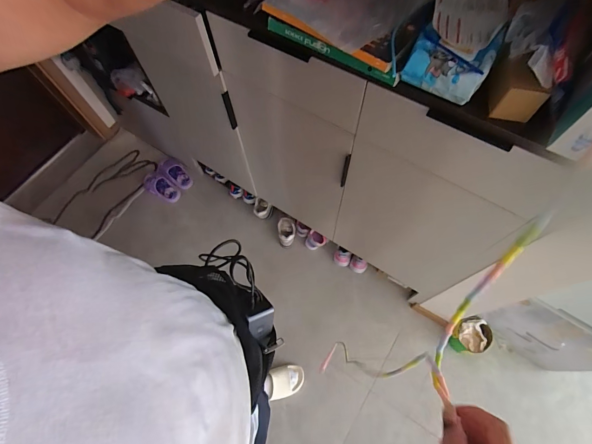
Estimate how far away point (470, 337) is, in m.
1.252
